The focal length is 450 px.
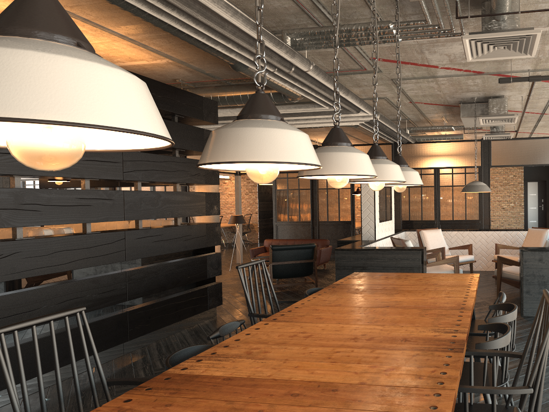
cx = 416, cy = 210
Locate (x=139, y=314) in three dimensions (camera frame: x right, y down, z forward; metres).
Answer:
(-2.74, 1.03, 4.42)

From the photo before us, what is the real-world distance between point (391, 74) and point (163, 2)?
331 centimetres

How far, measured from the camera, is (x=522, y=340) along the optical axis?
4526 mm

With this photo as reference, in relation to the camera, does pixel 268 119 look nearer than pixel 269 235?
Yes

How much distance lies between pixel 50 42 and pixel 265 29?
3.06 m

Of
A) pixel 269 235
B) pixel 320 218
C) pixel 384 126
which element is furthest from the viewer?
pixel 269 235

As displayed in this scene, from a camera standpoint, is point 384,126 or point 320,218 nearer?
point 384,126

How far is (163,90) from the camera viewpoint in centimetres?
477

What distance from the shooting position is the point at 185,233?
200 inches

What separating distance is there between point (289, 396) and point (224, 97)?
5.28 m

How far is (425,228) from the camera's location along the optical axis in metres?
11.0

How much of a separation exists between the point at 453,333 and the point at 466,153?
7783 mm

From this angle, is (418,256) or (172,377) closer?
(172,377)

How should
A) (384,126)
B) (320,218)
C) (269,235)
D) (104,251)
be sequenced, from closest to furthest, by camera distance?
1. (104,251)
2. (384,126)
3. (320,218)
4. (269,235)

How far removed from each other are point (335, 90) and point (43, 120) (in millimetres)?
1520

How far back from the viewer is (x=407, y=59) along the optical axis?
207 inches

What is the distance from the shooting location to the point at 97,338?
3956 mm

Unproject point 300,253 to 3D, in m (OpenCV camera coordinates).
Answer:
(-1.82, 0.68, 7.05)

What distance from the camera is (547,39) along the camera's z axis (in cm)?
467

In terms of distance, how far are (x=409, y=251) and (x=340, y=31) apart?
285cm

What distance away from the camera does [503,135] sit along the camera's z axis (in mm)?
9049

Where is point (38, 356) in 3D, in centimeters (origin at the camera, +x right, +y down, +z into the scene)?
(-141, 54, 166)

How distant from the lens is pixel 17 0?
26.3 inches
